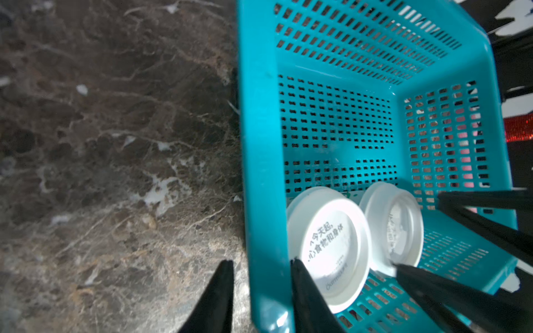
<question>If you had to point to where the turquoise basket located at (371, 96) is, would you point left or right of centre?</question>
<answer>right</answer>
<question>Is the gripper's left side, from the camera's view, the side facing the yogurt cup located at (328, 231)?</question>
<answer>no</answer>
